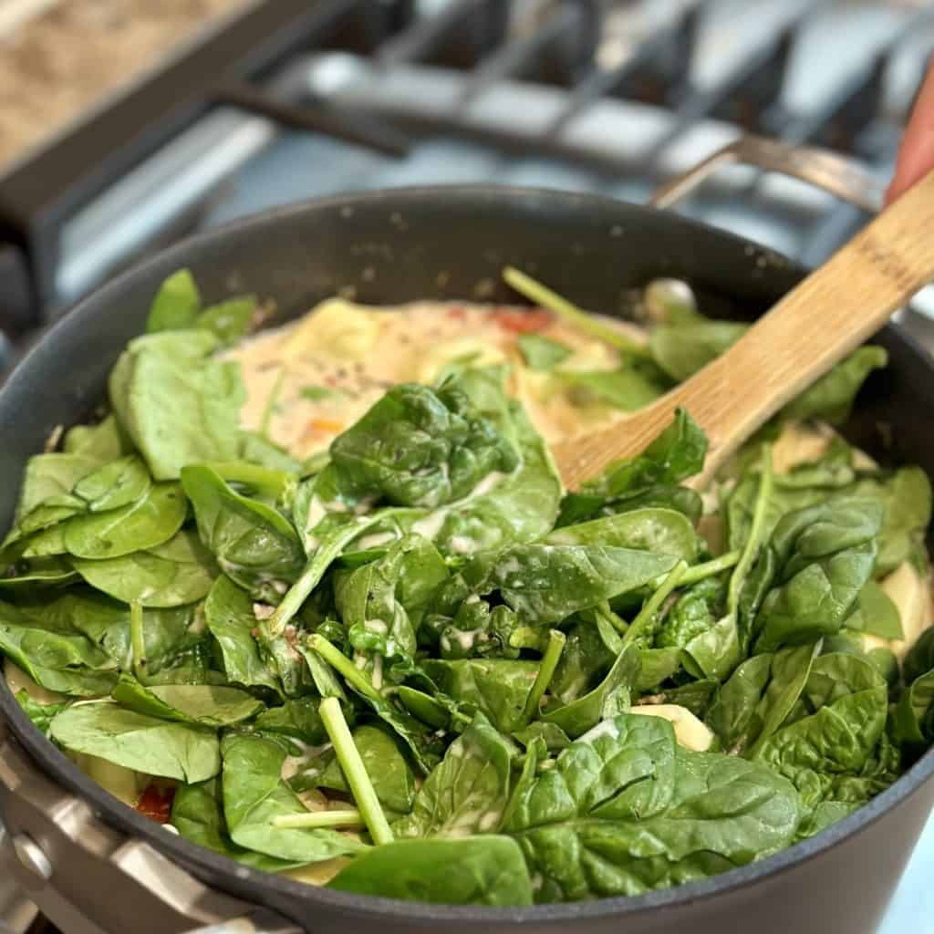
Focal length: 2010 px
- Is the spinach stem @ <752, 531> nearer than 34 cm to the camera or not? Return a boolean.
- false
